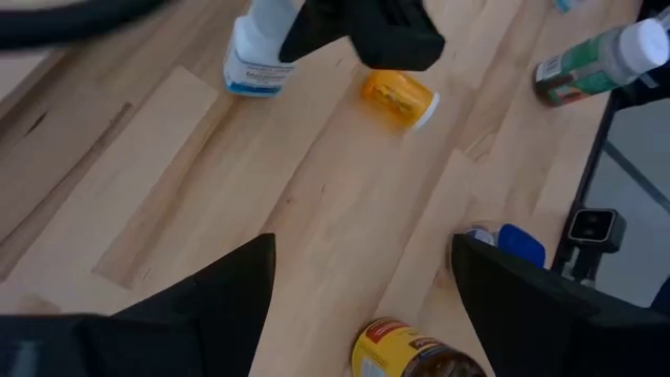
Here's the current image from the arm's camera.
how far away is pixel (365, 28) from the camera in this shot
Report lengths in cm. 15.3 centimeters.
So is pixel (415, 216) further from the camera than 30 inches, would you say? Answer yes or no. No.
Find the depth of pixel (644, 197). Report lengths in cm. 50.0 centimeters.
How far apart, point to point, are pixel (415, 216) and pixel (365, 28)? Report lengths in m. 0.241 meters.
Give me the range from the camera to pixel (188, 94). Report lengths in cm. 29.1 centimeters.
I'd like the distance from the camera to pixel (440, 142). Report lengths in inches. 14.9 inches.
